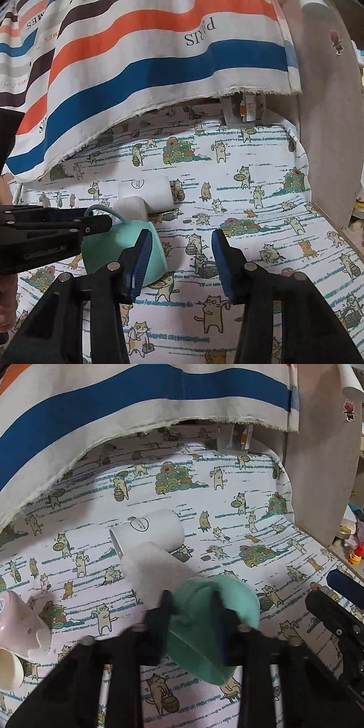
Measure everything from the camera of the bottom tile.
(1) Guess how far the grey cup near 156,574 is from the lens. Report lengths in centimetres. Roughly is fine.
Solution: I'd say 19 centimetres.
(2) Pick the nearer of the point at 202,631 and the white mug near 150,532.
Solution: Closer: the point at 202,631
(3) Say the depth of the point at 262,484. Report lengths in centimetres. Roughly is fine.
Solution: 38 centimetres from the camera.
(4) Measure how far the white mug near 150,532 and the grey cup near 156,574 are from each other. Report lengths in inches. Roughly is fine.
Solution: 3 inches
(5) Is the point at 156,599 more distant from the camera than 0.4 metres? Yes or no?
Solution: no
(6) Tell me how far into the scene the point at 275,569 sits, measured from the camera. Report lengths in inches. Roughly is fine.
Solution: About 11 inches from the camera.
